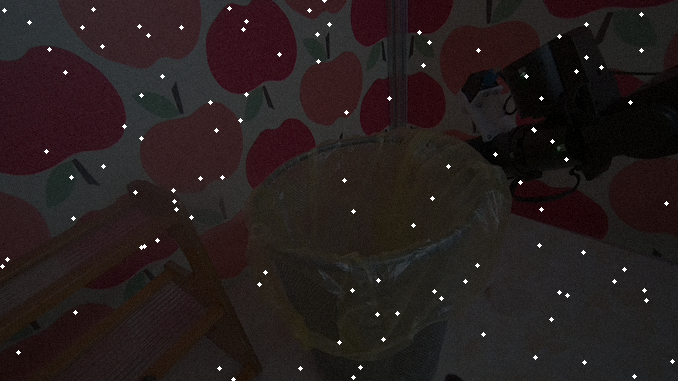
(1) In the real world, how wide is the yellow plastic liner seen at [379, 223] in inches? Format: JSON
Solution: {"estimate_in": 9.6}
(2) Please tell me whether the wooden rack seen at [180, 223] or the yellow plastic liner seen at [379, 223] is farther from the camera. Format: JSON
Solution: {"estimate": "yellow plastic liner"}
